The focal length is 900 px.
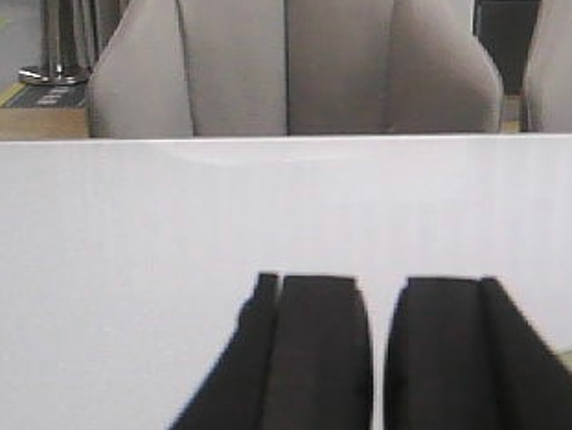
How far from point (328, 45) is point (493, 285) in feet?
3.482

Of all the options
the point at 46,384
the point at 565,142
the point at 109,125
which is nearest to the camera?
the point at 46,384

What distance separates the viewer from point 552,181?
75.8 centimetres

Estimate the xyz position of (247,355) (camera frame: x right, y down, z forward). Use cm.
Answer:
(-0.4, 1.4, 9.6)

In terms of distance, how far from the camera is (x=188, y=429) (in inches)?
3.33

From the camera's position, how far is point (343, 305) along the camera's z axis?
0.104 meters

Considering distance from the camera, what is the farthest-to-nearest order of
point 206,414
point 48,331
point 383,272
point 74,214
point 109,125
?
point 109,125, point 74,214, point 383,272, point 48,331, point 206,414

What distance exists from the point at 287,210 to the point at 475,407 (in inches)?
24.51

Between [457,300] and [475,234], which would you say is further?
[475,234]

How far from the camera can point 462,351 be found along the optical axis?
98mm

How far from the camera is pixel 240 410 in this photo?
87 mm

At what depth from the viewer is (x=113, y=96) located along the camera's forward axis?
1.031m

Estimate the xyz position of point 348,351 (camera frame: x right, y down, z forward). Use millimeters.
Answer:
(7, 14, 96)

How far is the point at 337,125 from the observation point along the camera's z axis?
1.154 meters

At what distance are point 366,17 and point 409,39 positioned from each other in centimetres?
6.5

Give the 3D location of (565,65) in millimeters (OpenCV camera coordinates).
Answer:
(353, -188, 1103)

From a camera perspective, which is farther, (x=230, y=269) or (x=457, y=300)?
(x=230, y=269)

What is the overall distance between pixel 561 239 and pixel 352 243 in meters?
0.153

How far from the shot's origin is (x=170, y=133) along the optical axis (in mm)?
1092

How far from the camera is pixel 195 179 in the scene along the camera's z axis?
0.779m

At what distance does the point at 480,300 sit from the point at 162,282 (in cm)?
51.0

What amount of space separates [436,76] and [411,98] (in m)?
0.045

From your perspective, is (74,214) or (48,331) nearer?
(48,331)
